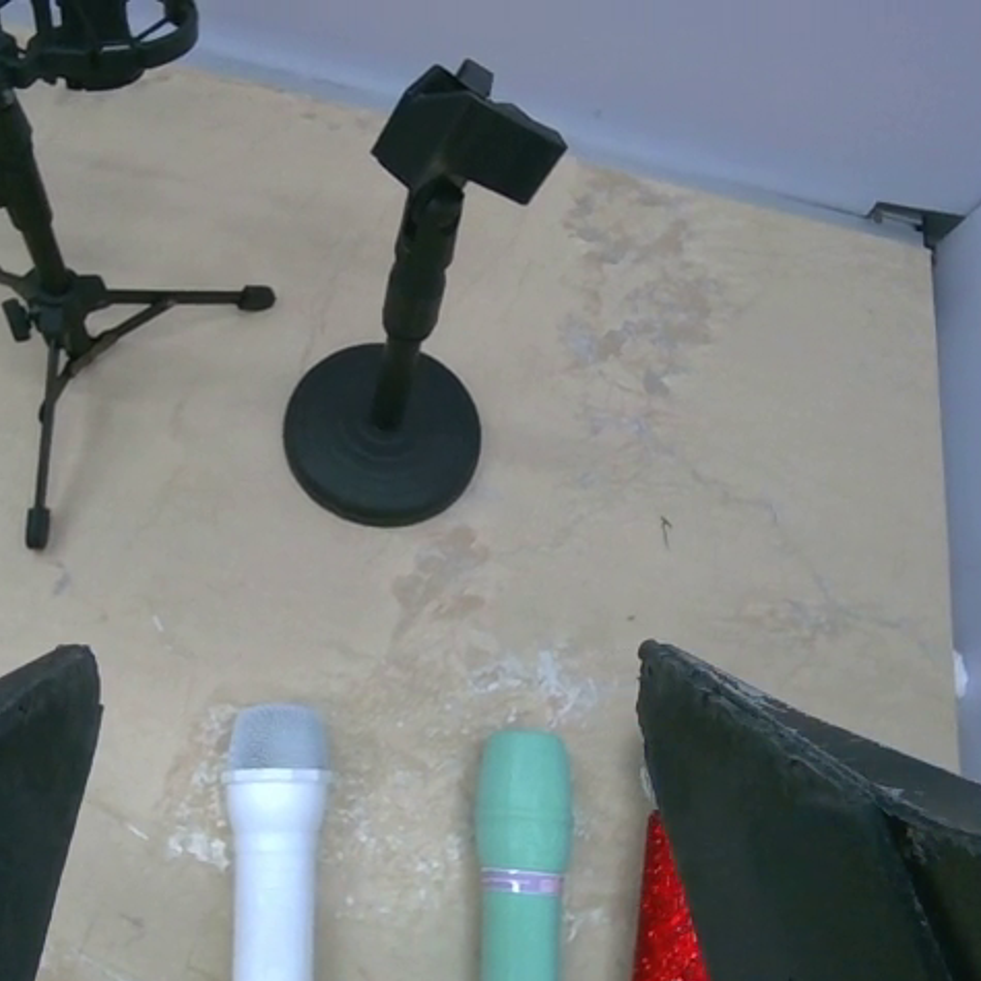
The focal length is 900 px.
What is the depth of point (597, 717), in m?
0.455
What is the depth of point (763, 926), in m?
0.100
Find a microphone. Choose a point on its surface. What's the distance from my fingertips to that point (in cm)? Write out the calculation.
Where the fingertips would meet: at (368, 667), depth ≈ 14.8 cm
Microphone: at (275, 779), depth ≈ 38.2 cm
Forward = object depth − fingertip depth = 38.2 − 14.8 = 23.4 cm
Right of the fingertips ≈ -4.3 cm
Down from the fingertips ≈ 8.9 cm
Straight-line distance = √(forward² + right² + down²) = √(23.4² + (-4.3)² + 8.9²) = 25.4 cm
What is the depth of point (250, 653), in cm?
45.0
